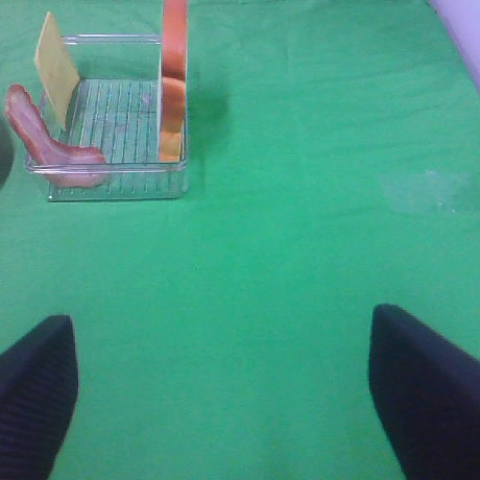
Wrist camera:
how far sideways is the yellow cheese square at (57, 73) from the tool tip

14 cm to the left or so.

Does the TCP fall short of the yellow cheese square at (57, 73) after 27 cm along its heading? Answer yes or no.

Yes.

